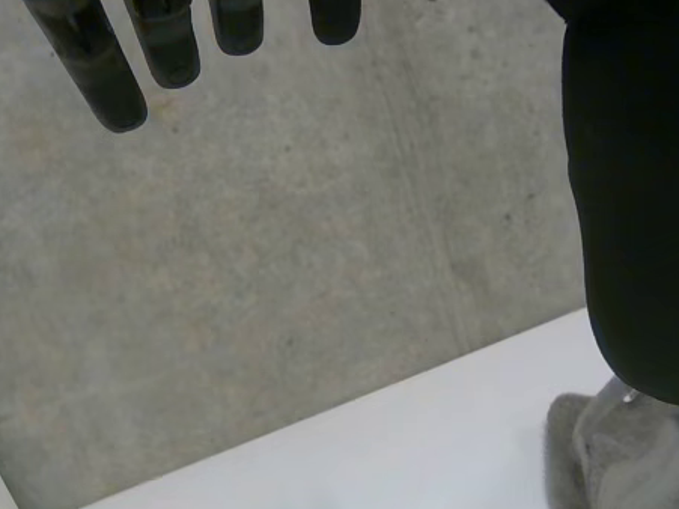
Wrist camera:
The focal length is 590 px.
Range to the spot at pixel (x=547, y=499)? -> Approximately 515 millimeters
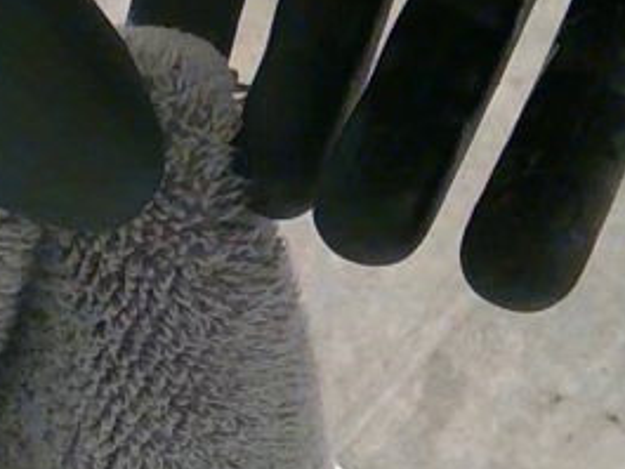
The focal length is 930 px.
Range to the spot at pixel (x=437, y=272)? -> Approximately 707 millimeters
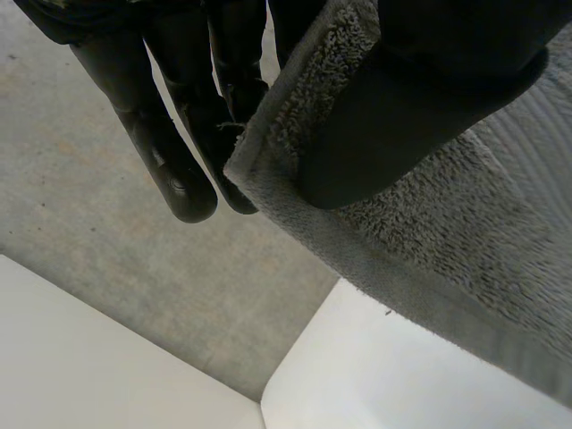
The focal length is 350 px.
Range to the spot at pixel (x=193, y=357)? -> Approximately 719 millimeters
